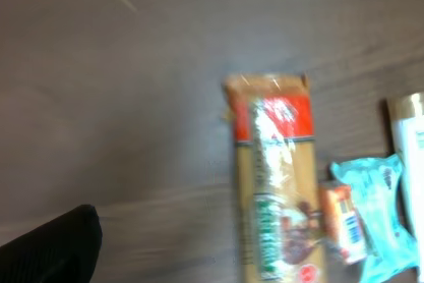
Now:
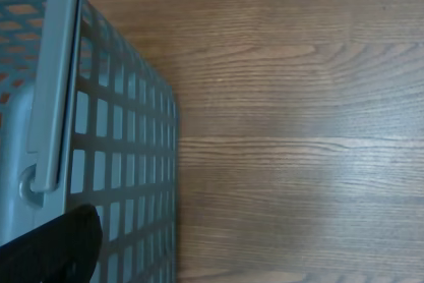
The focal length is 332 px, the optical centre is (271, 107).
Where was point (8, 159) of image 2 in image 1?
out of view
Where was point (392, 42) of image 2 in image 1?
[149, 72]
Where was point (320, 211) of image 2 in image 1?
out of view
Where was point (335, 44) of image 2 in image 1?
[72, 82]
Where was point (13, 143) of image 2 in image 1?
out of view
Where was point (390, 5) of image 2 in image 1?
[143, 25]
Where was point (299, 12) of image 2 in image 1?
[16, 42]
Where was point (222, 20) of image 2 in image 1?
out of view
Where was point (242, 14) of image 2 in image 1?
out of view
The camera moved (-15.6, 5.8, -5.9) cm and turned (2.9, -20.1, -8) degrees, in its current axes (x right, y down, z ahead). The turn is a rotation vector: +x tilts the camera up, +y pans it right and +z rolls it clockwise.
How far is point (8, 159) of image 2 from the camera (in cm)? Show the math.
Same point in image 1: out of view, so can't triangulate
Depth ~ 42.1 cm
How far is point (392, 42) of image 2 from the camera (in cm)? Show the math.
Same point in image 1: (149, 72)
Lens distortion: small
Corrected for the turn = (149, 72) rotated by (-2.9, 20.1, 8) degrees = (275, 83)
Parallax in x = 275 - 392 = -117 px
Pixels from centre = 275 - 271 = 4 px
Depth = (focal length * move right - pixels from centre * move ahead) / parallax = (332 * (-15.6) - 4 * (-5.9)) / (-117) = (-5179.2 - (-23.6)) / (-117) = -5155.6 / (-117) = 44.1 cm
